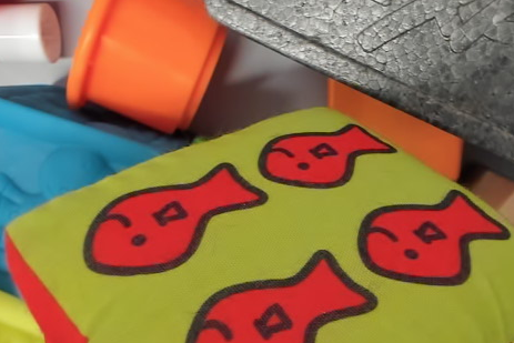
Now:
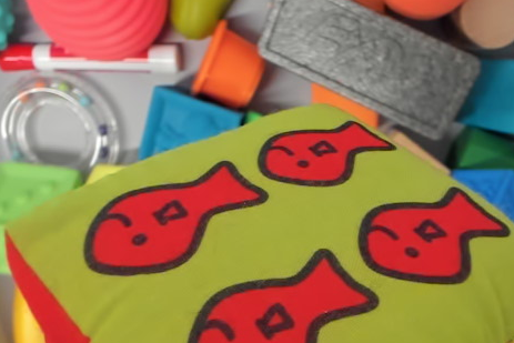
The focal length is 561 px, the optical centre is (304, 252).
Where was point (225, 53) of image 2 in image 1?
[128, 15]
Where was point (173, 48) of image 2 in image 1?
[38, 11]
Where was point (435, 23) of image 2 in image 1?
out of view
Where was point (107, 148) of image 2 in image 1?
out of view
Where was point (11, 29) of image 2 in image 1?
out of view
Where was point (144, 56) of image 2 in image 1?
out of view
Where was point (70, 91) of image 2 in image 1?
out of view
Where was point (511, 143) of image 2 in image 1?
out of view
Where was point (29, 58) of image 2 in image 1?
out of view
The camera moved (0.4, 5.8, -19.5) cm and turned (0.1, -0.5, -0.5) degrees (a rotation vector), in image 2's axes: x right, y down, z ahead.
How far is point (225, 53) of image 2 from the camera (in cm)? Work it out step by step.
Same point in image 1: (128, 15)
Lens distortion: small
Corrected for the turn = (128, 15) rotated by (-0.1, 0.5, 0.5) degrees = (136, 15)
Disparity in x = 136 - 225 = -89 px
Pixels from centre = 136 - 304 = -168 px
Depth = (focal length * move right - pixels from centre * move ahead) / disparity = (561 * 0.4 - (-168) * (-19.5)) / (-89) = (224.4 - 3276) / (-89) = -3051.6 / (-89) = 34.3 cm
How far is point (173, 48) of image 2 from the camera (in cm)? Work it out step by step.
Same point in image 1: (38, 11)
Lens distortion: small
Corrected for the turn = (38, 11) rotated by (-0.1, 0.5, 0.5) degrees = (46, 11)
Disparity in x = 46 - 173 = -127 px
Pixels from centre = 46 - 304 = -258 px
Depth = (focal length * move right - pixels from centre * move ahead) / disparity = (561 * 0.4 - (-258) * (-19.5)) / (-127) = (224.4 - 5031) / (-127) = -4806.6 / (-127) = 37.8 cm
